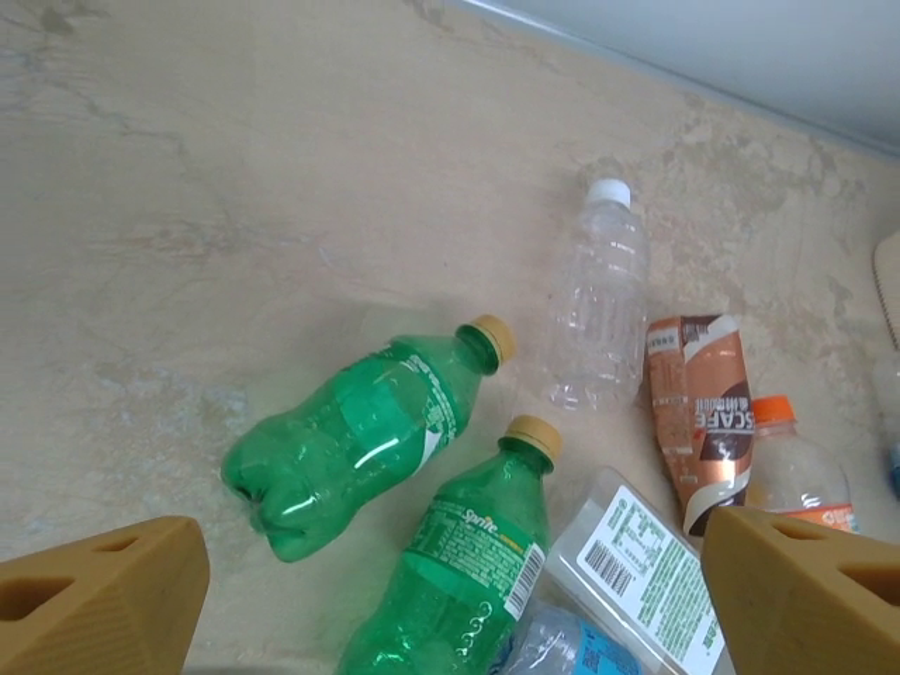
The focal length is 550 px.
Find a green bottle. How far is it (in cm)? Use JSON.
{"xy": [319, 457], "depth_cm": 22.8}
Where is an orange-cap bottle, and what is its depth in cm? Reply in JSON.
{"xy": [798, 481], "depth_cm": 33.9}
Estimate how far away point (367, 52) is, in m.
0.399
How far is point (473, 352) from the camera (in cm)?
29.4
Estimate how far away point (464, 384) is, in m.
0.271
